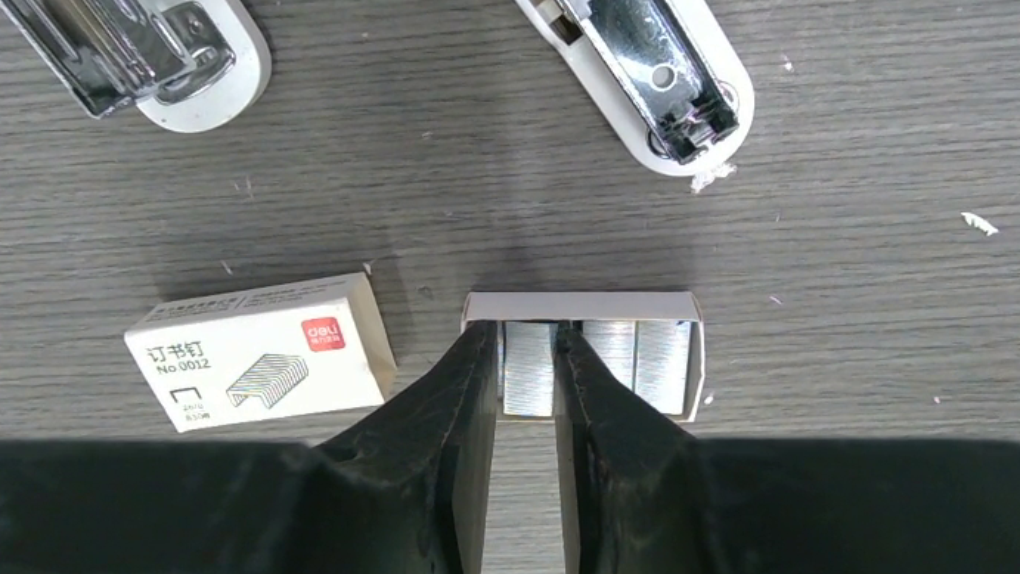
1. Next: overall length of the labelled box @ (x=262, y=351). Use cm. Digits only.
5.7
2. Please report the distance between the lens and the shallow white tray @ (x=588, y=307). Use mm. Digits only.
150
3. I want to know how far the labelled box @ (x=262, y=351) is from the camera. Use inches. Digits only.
5.8
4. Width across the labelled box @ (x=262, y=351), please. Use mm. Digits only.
32
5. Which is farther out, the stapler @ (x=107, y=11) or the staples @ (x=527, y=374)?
staples
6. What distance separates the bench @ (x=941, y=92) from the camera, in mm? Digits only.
133
